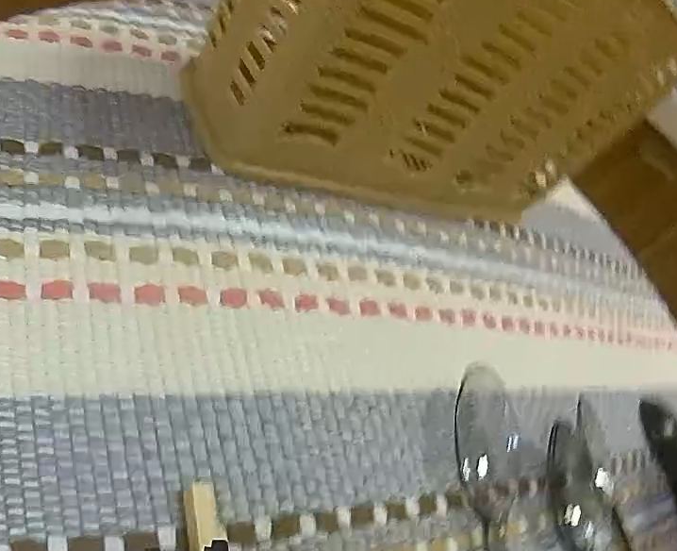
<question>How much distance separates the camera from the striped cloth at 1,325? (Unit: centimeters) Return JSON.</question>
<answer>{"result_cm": 12.9}</answer>
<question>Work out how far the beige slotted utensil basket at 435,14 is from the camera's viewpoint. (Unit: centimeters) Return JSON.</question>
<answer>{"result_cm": 17.1}</answer>
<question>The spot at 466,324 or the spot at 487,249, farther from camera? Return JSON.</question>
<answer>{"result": "spot at 487,249"}</answer>
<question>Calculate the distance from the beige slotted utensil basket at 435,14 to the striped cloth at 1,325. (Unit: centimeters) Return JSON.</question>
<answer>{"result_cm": 15.7}</answer>
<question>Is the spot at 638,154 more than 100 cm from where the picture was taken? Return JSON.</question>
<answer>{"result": false}</answer>
